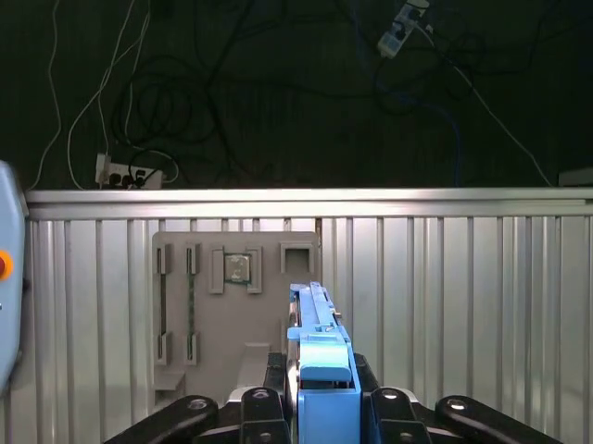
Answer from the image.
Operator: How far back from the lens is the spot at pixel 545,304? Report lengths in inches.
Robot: Looks like 19.1 in.
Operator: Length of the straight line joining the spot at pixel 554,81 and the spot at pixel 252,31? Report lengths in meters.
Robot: Around 1.117 m, point to point.
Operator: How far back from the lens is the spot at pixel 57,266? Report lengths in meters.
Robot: Depth: 0.462 m.
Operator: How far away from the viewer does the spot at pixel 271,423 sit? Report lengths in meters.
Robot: That's 0.097 m.
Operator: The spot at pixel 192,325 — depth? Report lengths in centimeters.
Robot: 45.3 cm, roughly.
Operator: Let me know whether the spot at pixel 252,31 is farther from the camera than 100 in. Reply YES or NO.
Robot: NO
